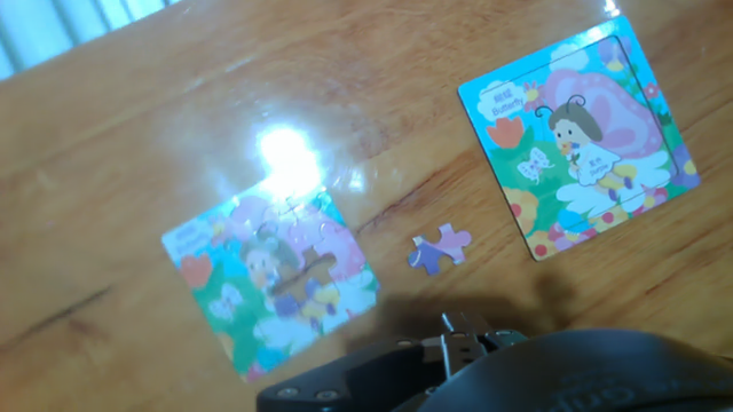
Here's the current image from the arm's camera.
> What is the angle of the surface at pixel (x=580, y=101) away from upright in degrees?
approx. 89 deg
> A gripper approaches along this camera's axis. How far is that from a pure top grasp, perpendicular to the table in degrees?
approx. 5 deg
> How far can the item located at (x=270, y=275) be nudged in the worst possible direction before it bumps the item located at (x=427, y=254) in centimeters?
approx. 2.8cm
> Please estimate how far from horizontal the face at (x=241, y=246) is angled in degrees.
approx. 0 deg
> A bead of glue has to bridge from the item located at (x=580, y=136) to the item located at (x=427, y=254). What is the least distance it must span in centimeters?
approx. 3.7cm
